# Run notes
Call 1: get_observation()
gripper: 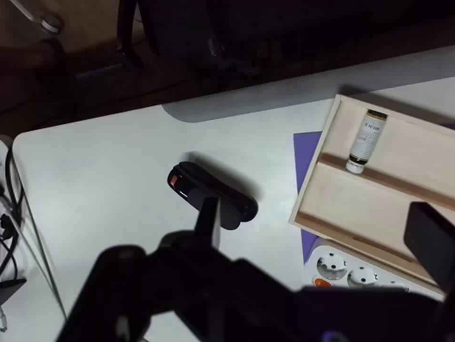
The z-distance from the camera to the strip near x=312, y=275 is 47 centimetres.
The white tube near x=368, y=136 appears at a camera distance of 38 centimetres.
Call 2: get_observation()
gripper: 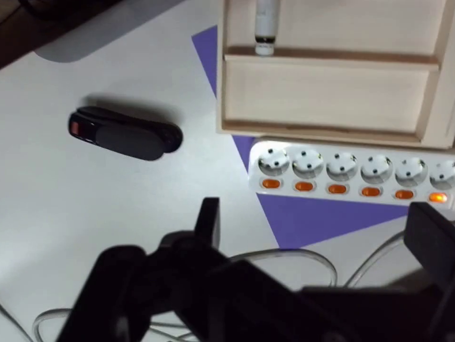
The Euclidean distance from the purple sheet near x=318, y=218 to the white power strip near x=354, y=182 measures 9 centimetres.
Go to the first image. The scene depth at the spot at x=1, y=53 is 133 centimetres.
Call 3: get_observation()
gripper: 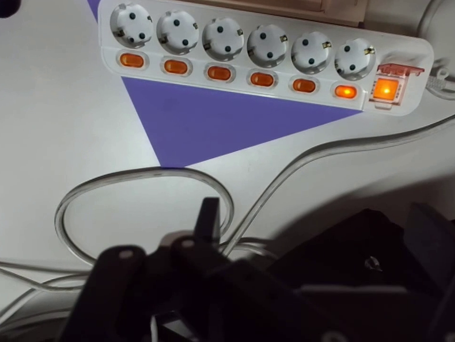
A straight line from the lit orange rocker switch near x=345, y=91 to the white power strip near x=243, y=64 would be 11 centimetres long.
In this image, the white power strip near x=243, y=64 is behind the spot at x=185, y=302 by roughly 22 centimetres.
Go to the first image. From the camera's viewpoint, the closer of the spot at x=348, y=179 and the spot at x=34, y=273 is the spot at x=348, y=179.
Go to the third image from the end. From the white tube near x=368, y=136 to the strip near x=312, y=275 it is 21 centimetres.
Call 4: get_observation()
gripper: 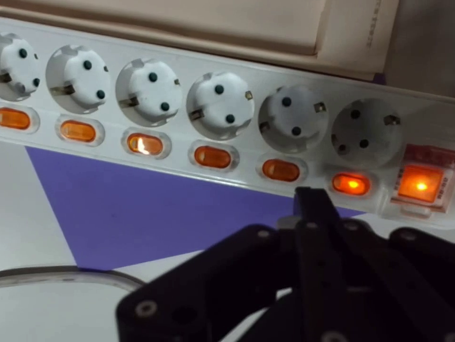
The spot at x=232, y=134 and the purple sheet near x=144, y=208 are 10 centimetres apart.
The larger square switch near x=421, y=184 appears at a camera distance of 20 centimetres.
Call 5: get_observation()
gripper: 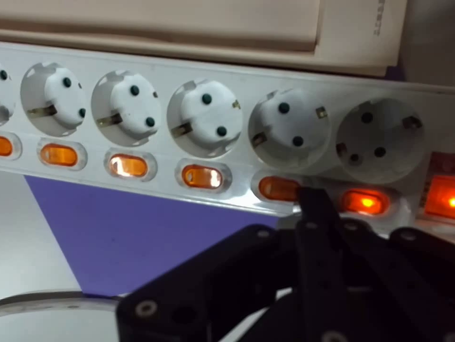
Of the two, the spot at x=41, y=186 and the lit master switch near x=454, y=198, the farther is the spot at x=41, y=186.
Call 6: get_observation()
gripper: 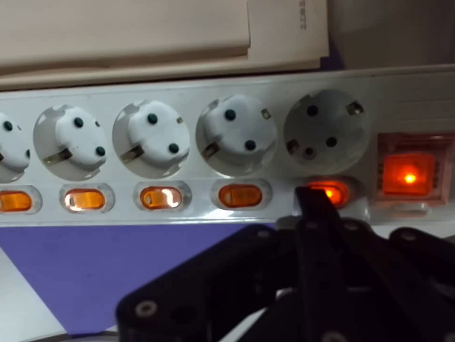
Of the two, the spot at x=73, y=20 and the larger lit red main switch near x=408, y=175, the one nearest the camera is the larger lit red main switch near x=408, y=175.
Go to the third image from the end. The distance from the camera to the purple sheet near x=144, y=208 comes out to 27 centimetres.
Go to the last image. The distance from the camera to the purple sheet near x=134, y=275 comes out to 25 centimetres.
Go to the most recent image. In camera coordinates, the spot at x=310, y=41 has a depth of 16 centimetres.
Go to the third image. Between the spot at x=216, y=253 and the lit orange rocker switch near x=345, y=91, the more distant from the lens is the lit orange rocker switch near x=345, y=91.
